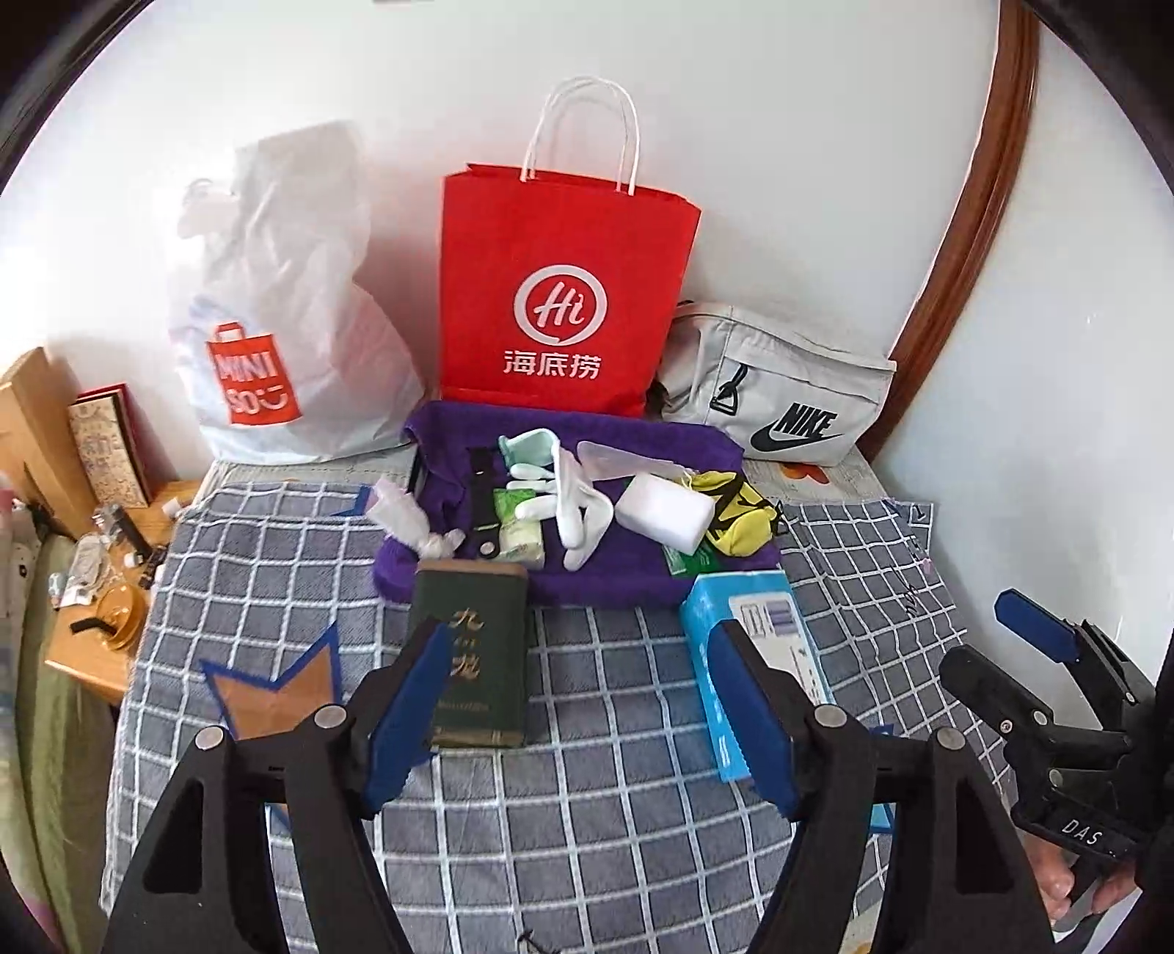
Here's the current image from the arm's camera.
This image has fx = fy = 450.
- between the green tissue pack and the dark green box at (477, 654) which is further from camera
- the green tissue pack
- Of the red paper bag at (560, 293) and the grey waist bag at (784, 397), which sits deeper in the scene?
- the grey waist bag
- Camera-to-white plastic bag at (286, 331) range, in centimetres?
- 27.4 cm
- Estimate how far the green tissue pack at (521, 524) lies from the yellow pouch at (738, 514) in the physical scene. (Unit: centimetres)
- 20.4 cm
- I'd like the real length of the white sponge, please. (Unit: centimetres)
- 8.5 cm
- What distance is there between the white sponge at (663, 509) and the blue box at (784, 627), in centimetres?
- 15.0 cm
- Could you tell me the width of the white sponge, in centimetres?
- 5.6 cm
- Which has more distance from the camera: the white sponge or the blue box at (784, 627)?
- the white sponge
